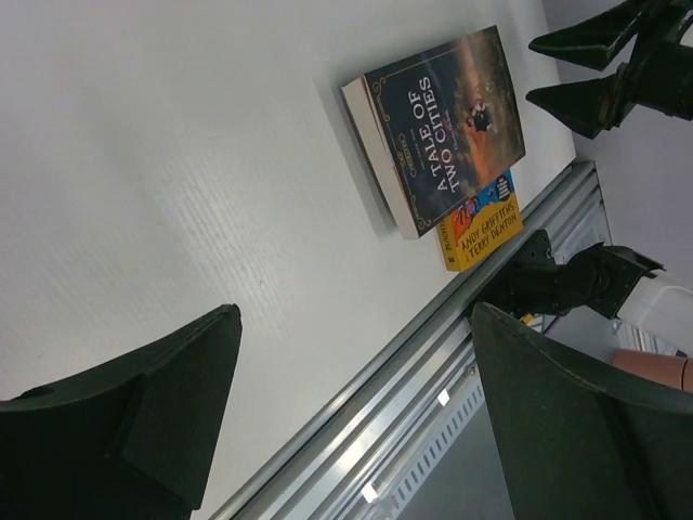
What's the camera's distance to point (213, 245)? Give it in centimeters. 30.3
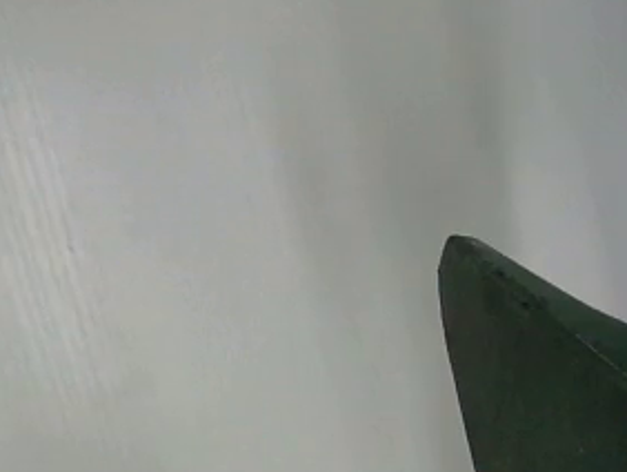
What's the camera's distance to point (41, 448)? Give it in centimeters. 35.8
